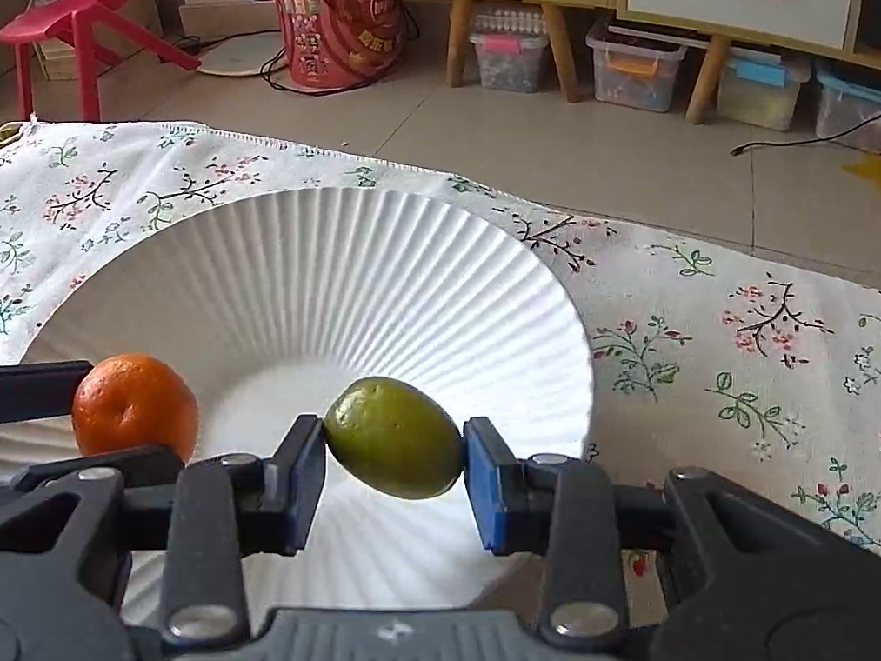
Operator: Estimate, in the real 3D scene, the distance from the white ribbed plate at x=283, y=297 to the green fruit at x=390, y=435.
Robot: Around 14.9 centimeters.
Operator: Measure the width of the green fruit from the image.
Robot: Best guess: 3.2 centimeters.
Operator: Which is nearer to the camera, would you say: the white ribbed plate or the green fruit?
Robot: That would be the green fruit.
